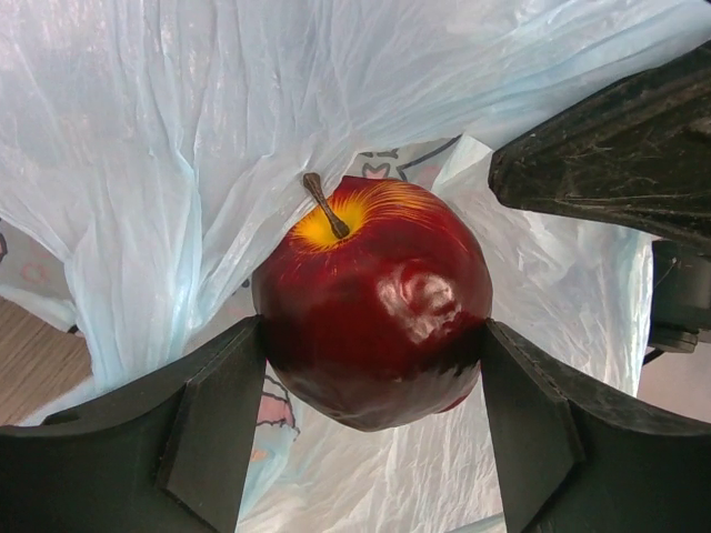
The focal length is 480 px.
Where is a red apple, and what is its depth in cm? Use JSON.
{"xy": [373, 289], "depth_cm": 11.9}
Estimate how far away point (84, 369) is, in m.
0.25
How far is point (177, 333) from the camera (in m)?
0.12
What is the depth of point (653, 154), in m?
0.09
